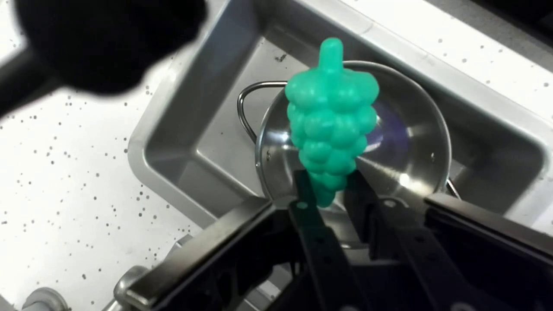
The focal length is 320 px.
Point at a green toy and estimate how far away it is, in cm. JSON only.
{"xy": [331, 92], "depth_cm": 13.8}
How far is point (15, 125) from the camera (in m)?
0.299
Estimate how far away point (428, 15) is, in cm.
21.2
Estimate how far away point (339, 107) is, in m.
0.139
